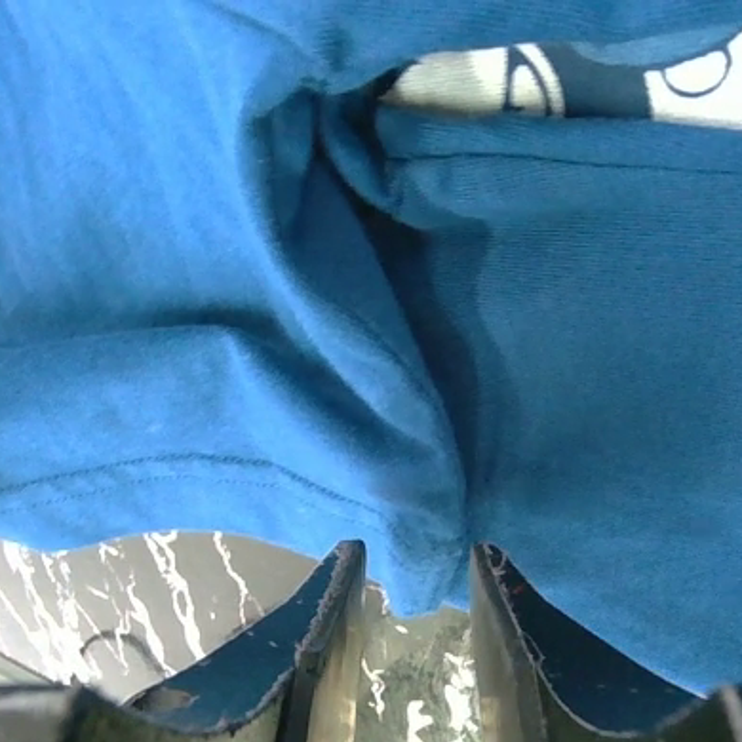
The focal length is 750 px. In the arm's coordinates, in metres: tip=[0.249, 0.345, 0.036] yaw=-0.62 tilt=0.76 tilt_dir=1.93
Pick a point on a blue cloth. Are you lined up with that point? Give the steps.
Blue cloth: pixel (702, 370)
Going straight down, the gripper lands at: (438, 544)
Error right in the picture ≈ 0.043 m
Error up in the picture ≈ 0.044 m
Picture right, in the arm's axes = (cos(yaw), sin(yaw)) = (cos(-0.62), sin(-0.62)) = (0.814, -0.581)
Picture up, in the arm's axes = (-sin(yaw), cos(yaw)) = (0.581, 0.814)
Move = error right × picture right + error up × picture up = 0.043 × (0.814, -0.581) + 0.044 × (0.581, 0.814) = (0.061, 0.011) m
Target = tip + move = (0.249, 0.345) + (0.061, 0.011) = (0.310, 0.356) m
Length of the move = √(0.061² + 0.011²) = 0.062 m
Lined up (within 0.02 m)? 0.062 ≥ 0.02, so no
